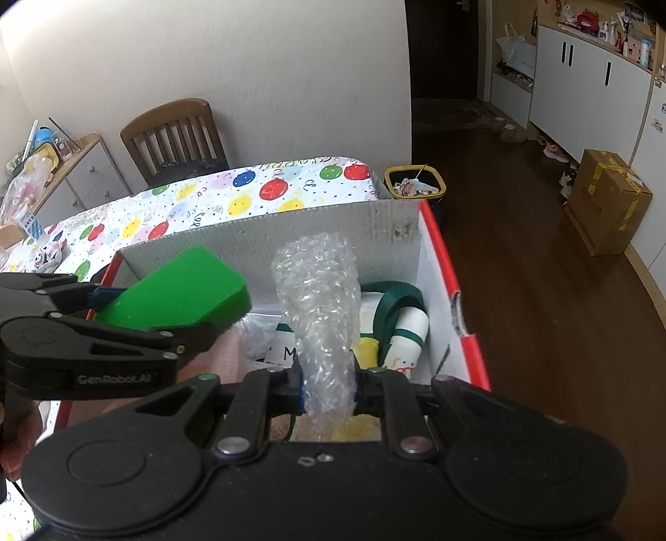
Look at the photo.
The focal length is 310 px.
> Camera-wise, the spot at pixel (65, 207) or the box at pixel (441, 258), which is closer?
box at pixel (441, 258)
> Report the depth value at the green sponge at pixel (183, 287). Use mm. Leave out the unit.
197
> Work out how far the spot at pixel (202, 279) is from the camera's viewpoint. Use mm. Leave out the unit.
204
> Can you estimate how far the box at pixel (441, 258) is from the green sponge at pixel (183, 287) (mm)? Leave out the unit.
171
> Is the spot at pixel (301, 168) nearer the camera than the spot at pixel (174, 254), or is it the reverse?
spot at pixel (174, 254)
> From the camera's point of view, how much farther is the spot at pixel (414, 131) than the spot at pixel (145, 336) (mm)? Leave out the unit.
1858
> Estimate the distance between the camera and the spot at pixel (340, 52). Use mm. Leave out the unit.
859
